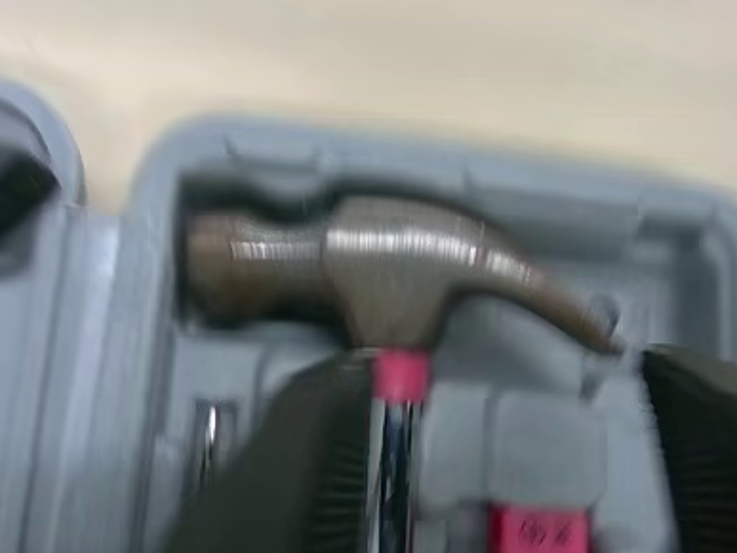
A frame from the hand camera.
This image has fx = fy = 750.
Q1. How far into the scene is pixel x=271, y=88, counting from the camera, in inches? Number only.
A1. 6.3

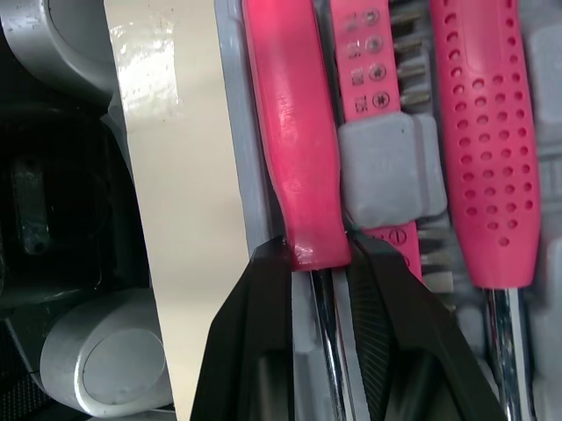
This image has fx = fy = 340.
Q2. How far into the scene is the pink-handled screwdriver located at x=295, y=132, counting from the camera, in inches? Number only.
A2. 3.6

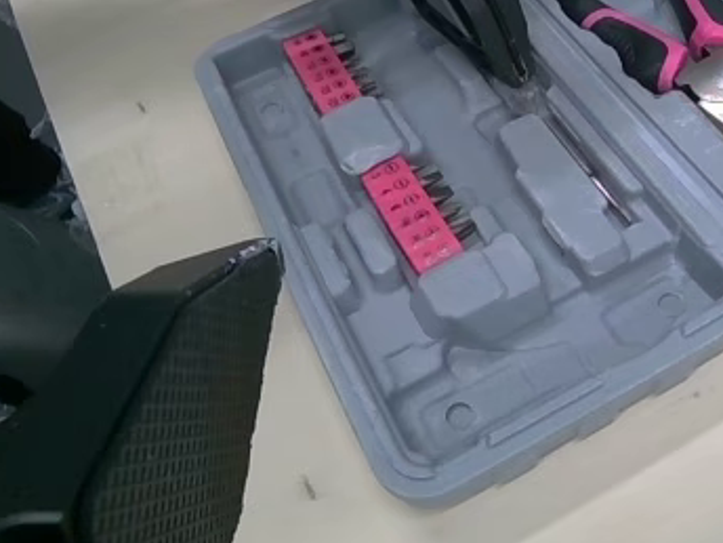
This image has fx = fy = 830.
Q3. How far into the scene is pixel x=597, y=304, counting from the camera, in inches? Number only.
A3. 9.4

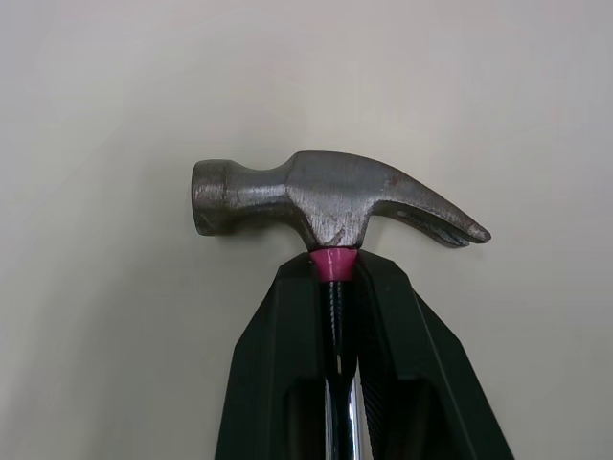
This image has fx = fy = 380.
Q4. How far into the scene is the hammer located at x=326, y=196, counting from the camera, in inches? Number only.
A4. 3.6

